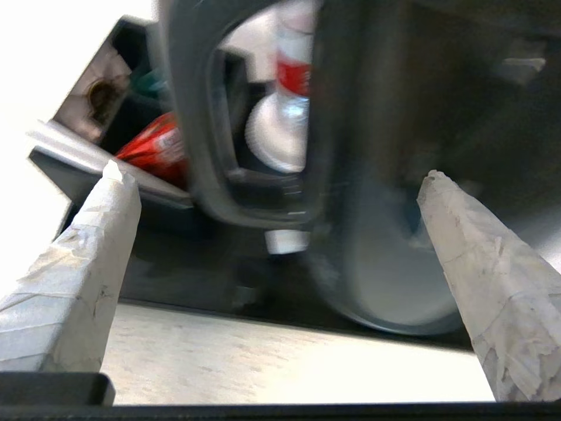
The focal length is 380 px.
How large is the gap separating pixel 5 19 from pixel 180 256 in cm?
40.2

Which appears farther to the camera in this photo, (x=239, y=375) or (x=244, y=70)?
(x=244, y=70)

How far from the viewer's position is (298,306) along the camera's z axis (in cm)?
25.6

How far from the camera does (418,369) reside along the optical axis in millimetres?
238

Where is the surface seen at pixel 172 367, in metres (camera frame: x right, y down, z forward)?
(-0.071, 0.103, 0.240)

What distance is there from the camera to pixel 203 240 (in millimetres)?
280

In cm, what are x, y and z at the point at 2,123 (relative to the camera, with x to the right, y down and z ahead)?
(-27.3, -8.6, 34.6)

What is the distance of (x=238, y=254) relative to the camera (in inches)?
10.75

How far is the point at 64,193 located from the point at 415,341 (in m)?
0.28

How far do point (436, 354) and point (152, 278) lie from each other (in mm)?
198

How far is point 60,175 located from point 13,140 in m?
0.12

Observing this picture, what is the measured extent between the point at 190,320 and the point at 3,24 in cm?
43.8

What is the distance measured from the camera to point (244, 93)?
0.32 metres

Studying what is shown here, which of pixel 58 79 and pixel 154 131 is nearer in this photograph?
pixel 154 131

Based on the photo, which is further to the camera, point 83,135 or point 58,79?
point 58,79

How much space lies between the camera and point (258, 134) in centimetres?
31.3

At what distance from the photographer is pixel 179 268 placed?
271 mm

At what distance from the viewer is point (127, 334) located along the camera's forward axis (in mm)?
251

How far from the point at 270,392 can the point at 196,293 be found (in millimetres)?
82

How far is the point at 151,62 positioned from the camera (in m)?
0.31

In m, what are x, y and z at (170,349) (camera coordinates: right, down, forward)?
(-0.074, 0.093, 0.245)
